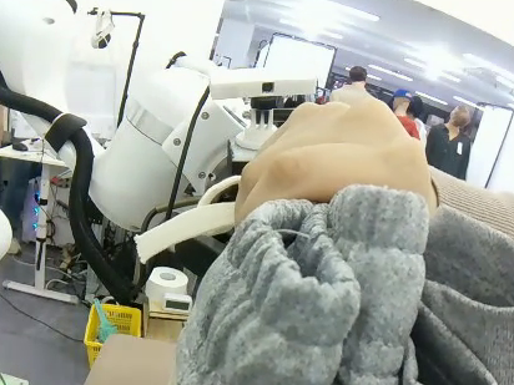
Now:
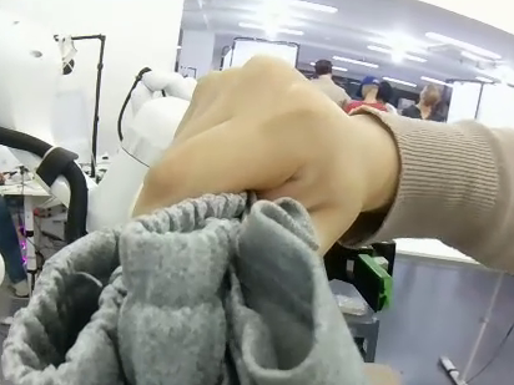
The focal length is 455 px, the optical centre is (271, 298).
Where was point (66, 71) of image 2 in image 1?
[101, 45]
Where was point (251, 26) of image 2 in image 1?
[291, 24]
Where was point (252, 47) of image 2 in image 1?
[291, 46]
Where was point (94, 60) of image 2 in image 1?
[130, 37]
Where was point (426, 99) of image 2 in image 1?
[455, 119]
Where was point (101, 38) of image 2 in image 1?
[141, 16]
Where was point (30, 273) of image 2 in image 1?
[39, 241]
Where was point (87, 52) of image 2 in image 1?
[125, 29]
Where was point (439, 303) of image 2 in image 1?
hidden
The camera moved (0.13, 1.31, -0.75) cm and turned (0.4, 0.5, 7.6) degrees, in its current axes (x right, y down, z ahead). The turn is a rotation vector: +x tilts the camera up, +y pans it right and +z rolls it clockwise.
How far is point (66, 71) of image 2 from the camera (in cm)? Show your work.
Same point in image 1: (101, 45)
Lens distortion: too large to triangulate
Depth ≈ 205.1 cm
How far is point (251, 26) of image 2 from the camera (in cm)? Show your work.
Same point in image 1: (291, 24)
Lens distortion: too large to triangulate
Depth ≈ 554.1 cm
